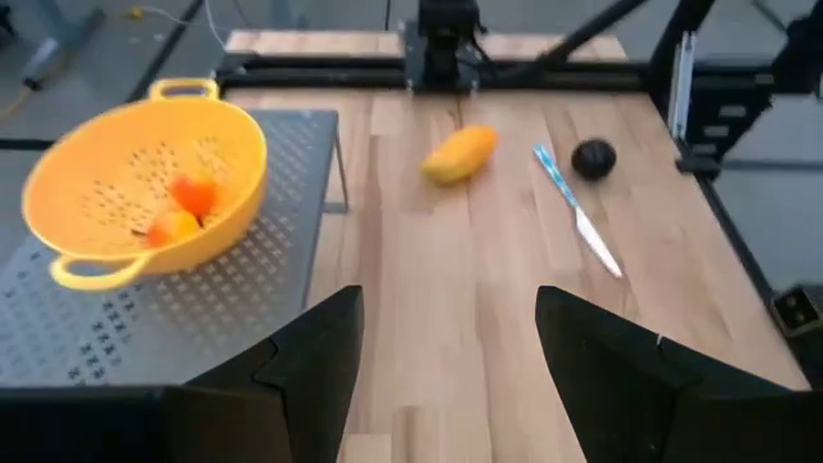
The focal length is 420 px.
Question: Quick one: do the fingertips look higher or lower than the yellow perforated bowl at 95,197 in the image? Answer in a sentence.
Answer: The fingertips are lower in the image.

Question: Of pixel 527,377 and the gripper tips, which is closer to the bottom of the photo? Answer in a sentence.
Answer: Pixel 527,377 is closer to the bottom edge than the gripper tips.

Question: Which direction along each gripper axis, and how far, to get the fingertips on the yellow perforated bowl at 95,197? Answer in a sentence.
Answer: Move the gripper 0.248 m to the left, 0.023 m down and 0.200 m forward.

